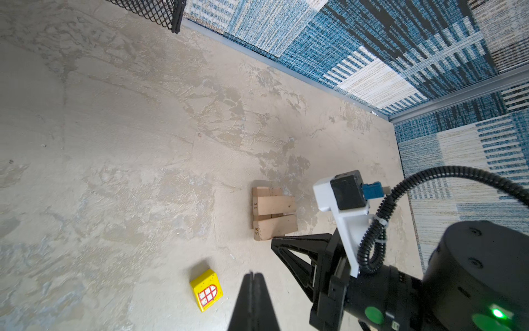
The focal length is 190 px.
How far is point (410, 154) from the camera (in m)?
0.669
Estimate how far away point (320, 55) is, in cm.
42.3
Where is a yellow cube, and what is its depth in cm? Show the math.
Position in the image: (206, 285)
Edge pixels: (195, 294), (219, 285)
Size in pixels = √((219 − 195)² + (294 − 285)²) = 26 px
Real size ≈ 2.9 cm
Distance = focal length × real size / size in pixels = 190 × 2.9 / 26 = 21.2 cm
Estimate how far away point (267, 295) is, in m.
0.075
